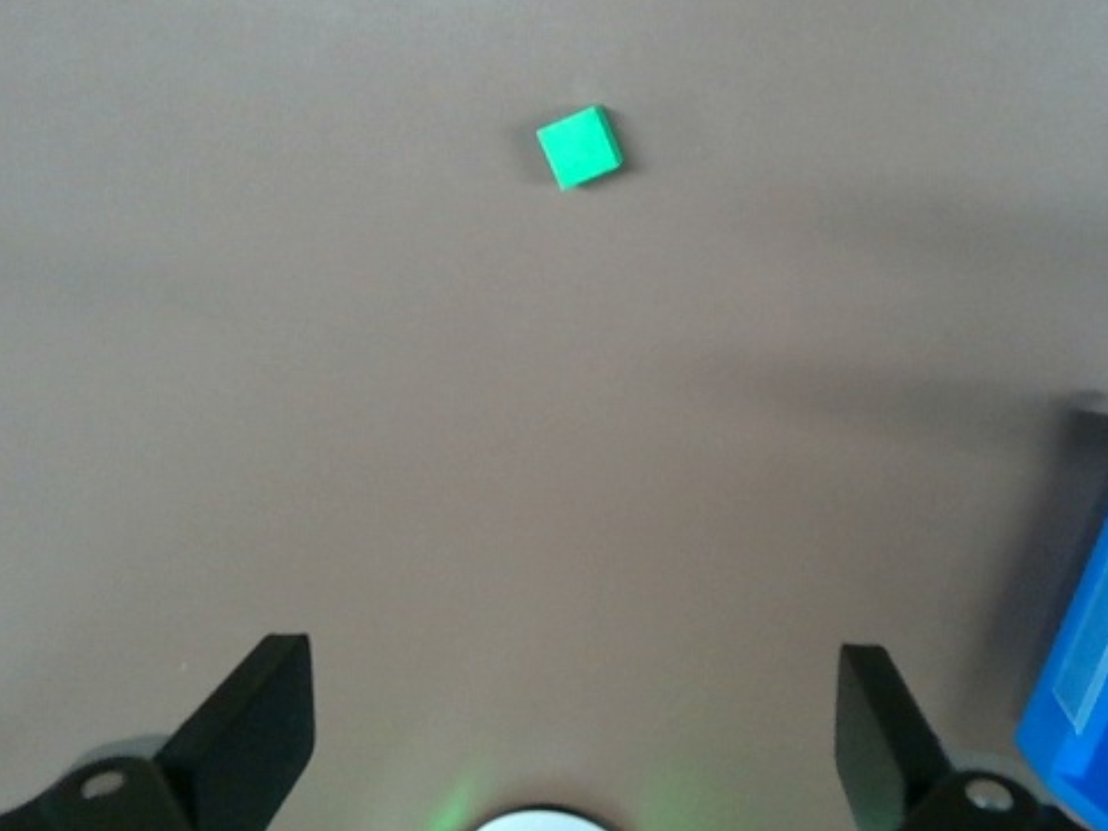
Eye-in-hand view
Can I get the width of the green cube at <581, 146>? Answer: Roughly 3.6 centimetres.
